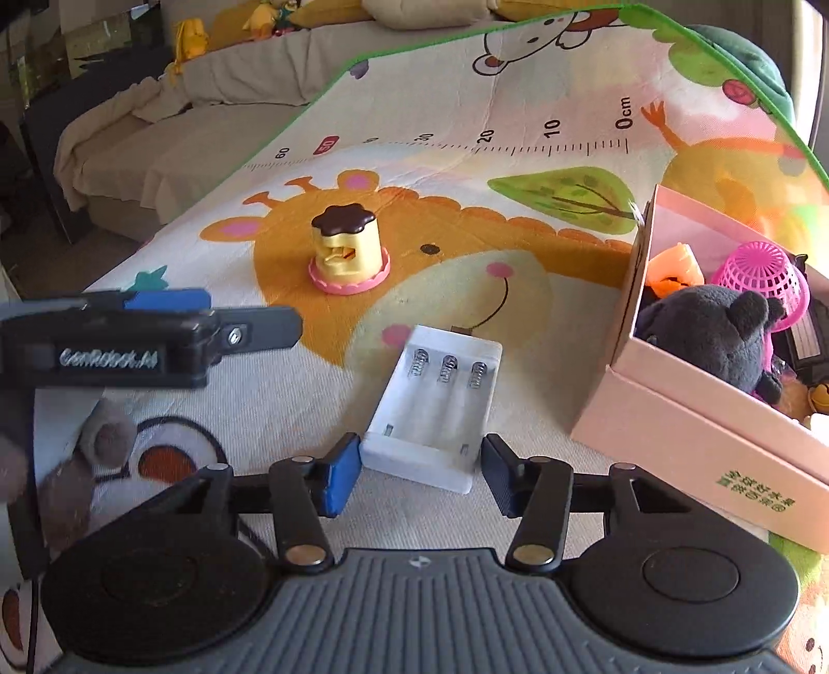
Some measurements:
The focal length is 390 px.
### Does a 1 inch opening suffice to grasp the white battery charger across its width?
No.

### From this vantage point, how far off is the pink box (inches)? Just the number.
5

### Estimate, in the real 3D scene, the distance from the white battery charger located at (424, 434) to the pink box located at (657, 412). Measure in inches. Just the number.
4

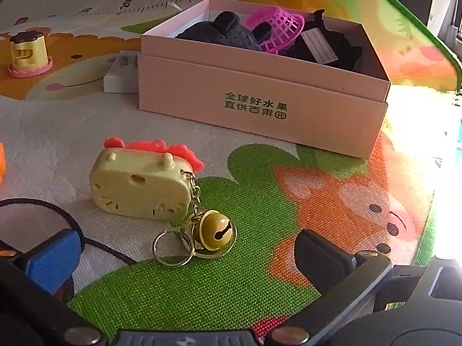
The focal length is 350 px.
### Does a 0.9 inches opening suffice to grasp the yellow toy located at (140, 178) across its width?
No.

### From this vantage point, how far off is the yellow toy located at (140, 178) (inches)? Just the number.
7

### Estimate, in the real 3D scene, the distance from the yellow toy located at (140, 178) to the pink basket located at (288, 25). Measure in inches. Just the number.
10

